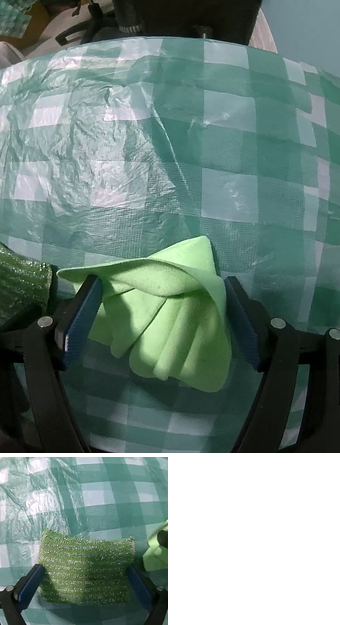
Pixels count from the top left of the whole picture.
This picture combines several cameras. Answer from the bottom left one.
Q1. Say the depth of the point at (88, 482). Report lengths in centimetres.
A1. The camera is 10.9 centimetres from the point at (88, 482).

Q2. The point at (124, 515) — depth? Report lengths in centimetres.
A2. Roughly 11.1 centimetres.

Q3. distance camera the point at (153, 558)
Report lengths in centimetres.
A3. The camera is 10.6 centimetres from the point at (153, 558).

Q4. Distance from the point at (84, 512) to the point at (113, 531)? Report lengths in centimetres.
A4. Roughly 3.5 centimetres.

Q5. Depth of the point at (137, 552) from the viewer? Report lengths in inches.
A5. 4.4 inches from the camera.

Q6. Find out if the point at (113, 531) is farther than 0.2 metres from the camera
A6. No

